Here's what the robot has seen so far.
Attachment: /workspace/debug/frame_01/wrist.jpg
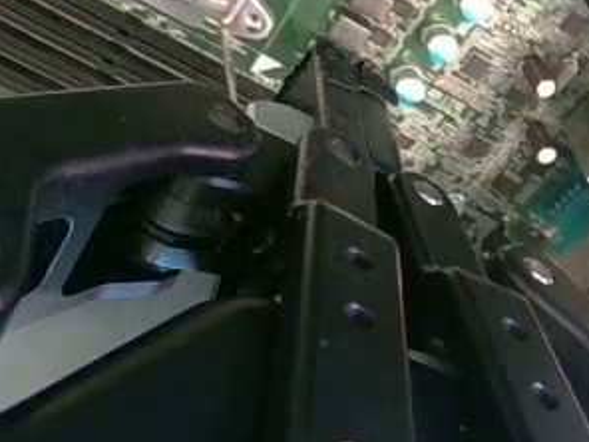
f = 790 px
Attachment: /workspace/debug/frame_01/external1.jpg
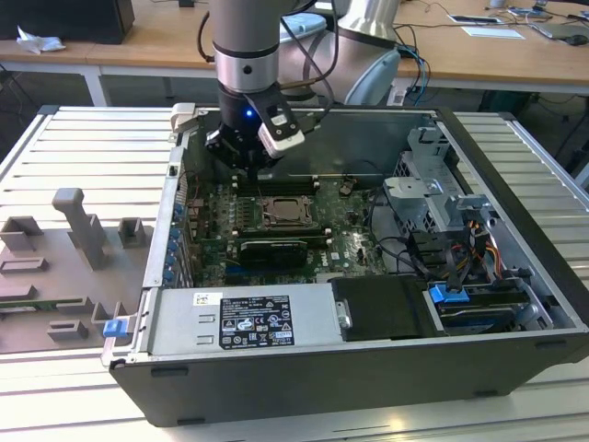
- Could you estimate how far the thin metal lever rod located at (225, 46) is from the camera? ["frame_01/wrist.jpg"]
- 21.3 cm
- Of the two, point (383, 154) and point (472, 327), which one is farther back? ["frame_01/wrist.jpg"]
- point (383, 154)
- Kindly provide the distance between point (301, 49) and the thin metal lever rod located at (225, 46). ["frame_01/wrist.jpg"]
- 2.1 cm
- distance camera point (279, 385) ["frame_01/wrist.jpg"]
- 7.4 cm
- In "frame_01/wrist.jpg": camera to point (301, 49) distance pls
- 21.4 cm
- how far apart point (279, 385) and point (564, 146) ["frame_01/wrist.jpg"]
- 17.6 cm
